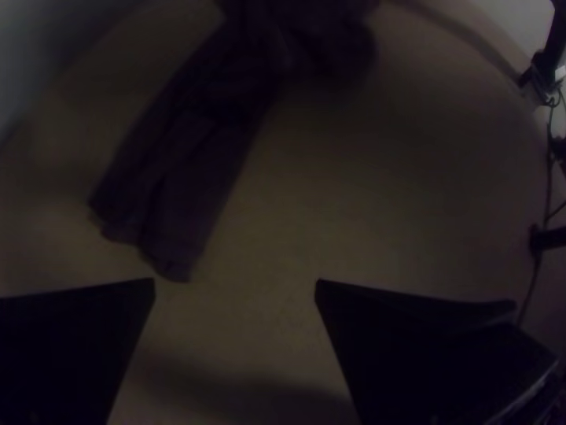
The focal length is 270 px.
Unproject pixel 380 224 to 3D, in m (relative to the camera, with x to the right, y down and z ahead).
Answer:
(0.099, 0.012, 0.264)

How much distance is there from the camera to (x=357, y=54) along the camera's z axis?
0.31 m

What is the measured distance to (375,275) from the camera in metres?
0.25

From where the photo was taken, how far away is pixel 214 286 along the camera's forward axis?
0.771 feet

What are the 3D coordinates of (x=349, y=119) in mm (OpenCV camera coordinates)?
(77, -103, 287)

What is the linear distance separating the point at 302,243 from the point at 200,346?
13.5 centimetres

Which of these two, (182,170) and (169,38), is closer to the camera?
(182,170)

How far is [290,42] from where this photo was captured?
29.3 centimetres

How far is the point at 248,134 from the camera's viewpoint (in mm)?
266

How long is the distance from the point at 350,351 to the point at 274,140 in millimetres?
231

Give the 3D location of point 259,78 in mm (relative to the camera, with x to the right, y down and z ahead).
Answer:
(-22, -152, 282)

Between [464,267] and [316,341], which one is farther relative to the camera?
[464,267]

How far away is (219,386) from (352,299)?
0.677 ft

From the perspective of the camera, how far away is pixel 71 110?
26.1 centimetres

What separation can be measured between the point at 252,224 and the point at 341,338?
179mm

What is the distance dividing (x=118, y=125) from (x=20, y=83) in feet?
1.01

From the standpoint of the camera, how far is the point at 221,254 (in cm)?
24.2

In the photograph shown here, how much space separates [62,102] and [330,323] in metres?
0.41

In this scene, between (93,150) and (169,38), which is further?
(169,38)

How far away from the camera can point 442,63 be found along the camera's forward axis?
336 mm

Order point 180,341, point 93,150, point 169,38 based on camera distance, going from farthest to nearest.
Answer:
point 169,38
point 93,150
point 180,341

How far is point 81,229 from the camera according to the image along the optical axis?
9.10 inches

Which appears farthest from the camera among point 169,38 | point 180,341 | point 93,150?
point 169,38
